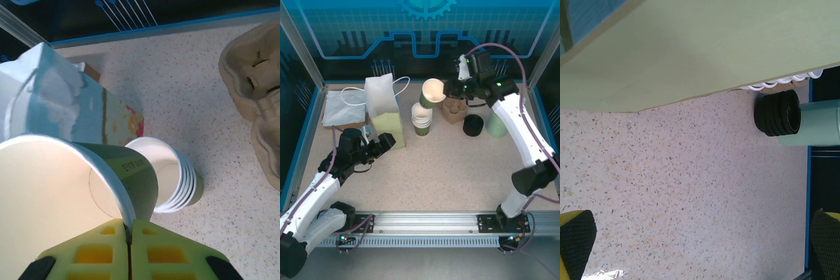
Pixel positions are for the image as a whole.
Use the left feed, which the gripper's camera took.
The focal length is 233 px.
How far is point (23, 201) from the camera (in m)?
0.135
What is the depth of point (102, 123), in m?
0.360
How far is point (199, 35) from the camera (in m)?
0.478
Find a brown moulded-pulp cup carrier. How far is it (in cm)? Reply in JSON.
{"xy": [276, 101], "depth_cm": 27.2}
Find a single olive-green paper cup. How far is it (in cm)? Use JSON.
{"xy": [48, 202], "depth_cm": 14.9}
